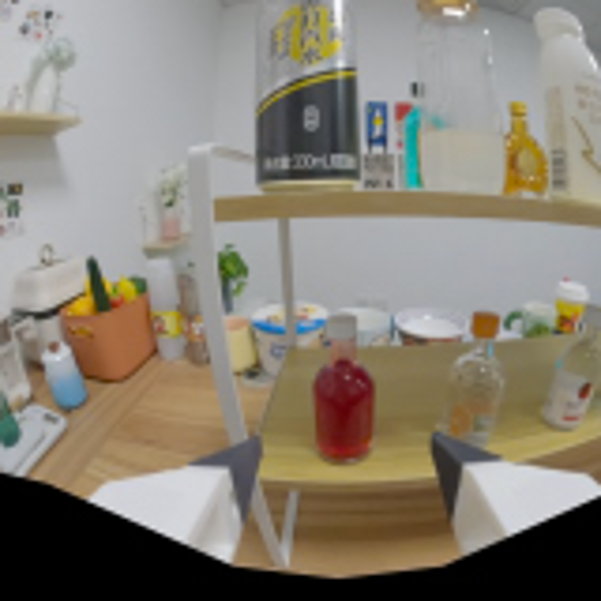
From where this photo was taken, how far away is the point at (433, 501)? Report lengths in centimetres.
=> approximately 30.4 cm
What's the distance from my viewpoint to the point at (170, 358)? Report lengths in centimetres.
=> approximately 68.2 cm
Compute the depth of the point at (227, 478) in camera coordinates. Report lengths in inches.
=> approximately 3.6 in
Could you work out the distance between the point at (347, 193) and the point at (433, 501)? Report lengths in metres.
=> approximately 0.353 m
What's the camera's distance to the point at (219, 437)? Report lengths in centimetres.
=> approximately 44.7 cm
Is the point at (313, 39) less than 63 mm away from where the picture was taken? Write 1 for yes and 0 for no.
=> 0
